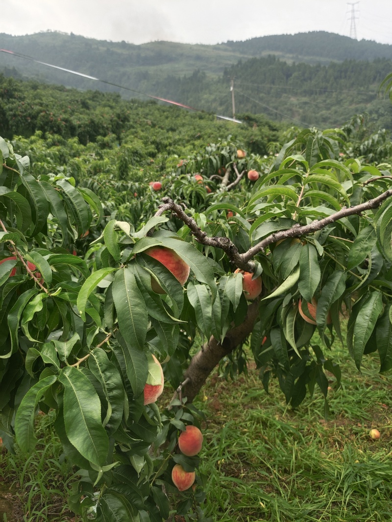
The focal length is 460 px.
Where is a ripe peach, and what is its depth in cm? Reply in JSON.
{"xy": [153, 388], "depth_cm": 71.6}
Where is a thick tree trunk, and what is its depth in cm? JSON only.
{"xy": [216, 353], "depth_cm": 115.8}
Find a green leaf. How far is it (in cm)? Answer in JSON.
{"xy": [84, 416], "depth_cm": 55.4}
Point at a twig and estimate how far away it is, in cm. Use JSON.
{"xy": [89, 354], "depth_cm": 61.5}
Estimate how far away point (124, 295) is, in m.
0.575
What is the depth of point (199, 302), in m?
0.754
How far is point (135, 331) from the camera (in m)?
0.579
